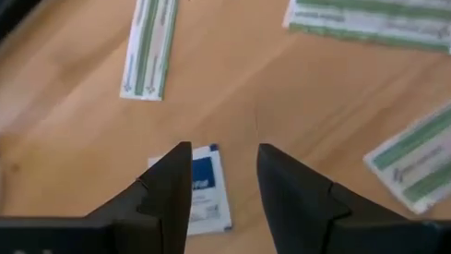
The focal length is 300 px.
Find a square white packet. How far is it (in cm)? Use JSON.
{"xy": [202, 189], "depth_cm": 18.3}
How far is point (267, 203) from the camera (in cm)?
9.5
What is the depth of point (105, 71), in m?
0.225
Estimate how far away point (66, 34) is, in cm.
24.5
